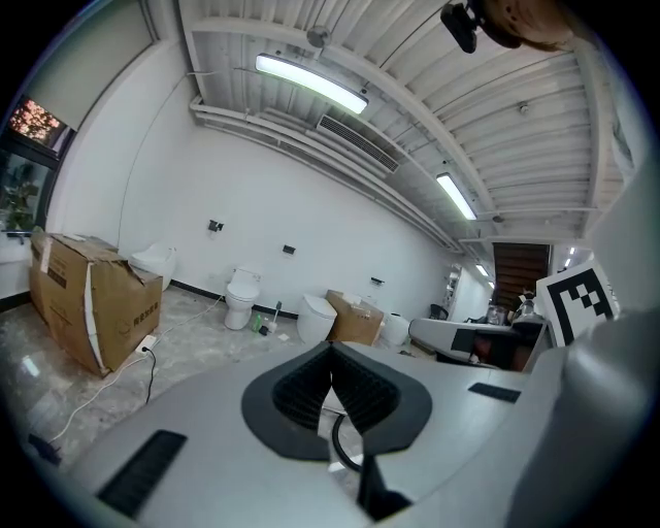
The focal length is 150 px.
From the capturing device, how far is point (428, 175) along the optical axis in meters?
1.839

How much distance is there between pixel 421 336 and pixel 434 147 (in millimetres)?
2534

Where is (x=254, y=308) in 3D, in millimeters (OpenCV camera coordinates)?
(-1148, 668, 2251)

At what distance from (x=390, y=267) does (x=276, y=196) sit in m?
2.520

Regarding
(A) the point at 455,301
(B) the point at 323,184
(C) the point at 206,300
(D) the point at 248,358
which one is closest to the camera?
(D) the point at 248,358

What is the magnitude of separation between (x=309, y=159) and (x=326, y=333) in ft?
8.667

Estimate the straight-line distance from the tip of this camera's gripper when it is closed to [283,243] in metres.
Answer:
2.362

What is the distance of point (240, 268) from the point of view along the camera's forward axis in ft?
6.170

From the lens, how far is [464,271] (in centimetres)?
424.6

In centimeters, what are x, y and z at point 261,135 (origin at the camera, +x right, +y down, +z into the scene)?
(-104.8, -205.0, 192.3)

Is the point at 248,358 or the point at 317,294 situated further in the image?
the point at 317,294

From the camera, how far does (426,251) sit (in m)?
3.537

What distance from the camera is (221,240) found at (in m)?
1.994

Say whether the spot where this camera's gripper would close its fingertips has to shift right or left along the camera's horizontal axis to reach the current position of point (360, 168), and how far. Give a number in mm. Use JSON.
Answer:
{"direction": "right", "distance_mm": 476}

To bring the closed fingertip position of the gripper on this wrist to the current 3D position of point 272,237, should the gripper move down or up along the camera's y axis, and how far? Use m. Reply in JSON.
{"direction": "up", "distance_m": 0.479}

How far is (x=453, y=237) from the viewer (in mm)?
3264

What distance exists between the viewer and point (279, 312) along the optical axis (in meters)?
2.408

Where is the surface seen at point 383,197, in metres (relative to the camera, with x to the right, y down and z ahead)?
(1.066, -1.333, 2.808)

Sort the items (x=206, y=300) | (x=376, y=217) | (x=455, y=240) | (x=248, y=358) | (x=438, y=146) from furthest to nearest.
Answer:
(x=455, y=240)
(x=376, y=217)
(x=206, y=300)
(x=438, y=146)
(x=248, y=358)

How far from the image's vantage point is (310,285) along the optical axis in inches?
100.53

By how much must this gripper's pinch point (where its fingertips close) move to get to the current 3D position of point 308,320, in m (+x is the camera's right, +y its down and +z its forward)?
(-0.247, 0.617, 1.749)

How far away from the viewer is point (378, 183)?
7.490 ft

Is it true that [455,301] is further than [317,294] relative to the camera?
Yes

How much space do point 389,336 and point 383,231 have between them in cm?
206.4

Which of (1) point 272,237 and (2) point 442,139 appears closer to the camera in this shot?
(2) point 442,139

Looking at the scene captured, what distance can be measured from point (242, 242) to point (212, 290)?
0.851 m

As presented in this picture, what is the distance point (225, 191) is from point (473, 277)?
765.2cm
